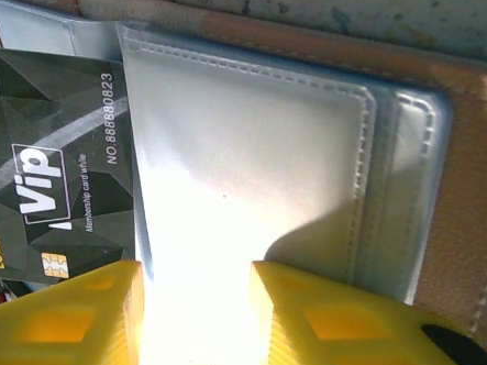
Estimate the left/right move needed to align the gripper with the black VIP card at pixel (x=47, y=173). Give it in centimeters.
About 4.2 cm to the left.
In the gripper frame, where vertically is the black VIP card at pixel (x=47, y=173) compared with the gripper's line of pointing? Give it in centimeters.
It's 0.5 cm up.
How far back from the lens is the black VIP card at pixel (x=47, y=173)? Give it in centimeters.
Roughly 12.2 cm.
